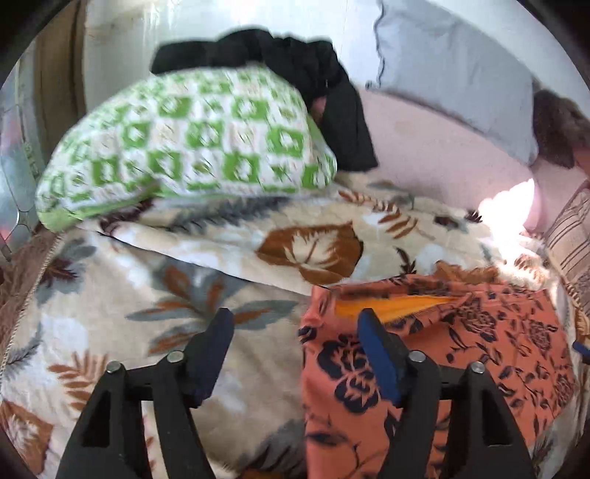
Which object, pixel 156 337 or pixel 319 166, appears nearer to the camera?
pixel 156 337

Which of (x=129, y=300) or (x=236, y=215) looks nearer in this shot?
(x=129, y=300)

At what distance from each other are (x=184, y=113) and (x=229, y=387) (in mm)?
291

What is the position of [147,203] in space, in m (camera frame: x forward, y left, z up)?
(0.285, 0.221, 0.075)

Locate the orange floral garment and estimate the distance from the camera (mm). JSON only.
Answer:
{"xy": [460, 342], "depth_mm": 176}

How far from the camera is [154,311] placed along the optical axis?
7.59 inches

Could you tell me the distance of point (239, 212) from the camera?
12.12 inches

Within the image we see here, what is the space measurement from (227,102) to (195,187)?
11.4cm

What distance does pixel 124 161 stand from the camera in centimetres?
20.3

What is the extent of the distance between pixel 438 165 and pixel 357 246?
276 mm

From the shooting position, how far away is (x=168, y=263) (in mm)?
232

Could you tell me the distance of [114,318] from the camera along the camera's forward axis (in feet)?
0.59

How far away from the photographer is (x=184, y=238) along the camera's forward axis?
23.8cm

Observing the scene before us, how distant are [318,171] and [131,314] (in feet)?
0.90

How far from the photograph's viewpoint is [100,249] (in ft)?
0.76

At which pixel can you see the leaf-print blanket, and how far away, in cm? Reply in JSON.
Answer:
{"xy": [155, 290], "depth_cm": 20.6}

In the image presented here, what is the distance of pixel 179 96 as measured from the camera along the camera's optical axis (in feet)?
0.68

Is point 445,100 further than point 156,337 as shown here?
Yes

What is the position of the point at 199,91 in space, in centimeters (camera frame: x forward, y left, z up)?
(21.4, 12.0, 20.6)
